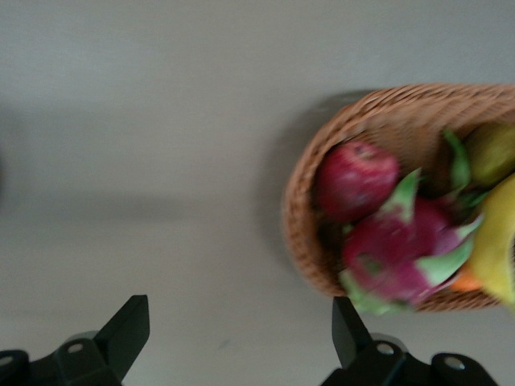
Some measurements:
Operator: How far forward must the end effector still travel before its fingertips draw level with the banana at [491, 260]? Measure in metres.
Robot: Estimated 0.132 metres.
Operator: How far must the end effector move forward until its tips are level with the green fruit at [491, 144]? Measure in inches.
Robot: Close to 6.1 inches.
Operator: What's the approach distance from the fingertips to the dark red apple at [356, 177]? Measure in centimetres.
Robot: 12.6 centimetres along the approach axis.
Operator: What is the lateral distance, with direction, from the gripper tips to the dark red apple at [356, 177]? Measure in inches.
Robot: Roughly 3.9 inches to the right.
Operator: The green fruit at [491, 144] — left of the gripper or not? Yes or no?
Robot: No.
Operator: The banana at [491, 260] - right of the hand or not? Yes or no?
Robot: Yes.
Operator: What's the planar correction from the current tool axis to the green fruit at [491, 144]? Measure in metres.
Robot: Shift 0.242 metres to the right and 0.101 metres up.
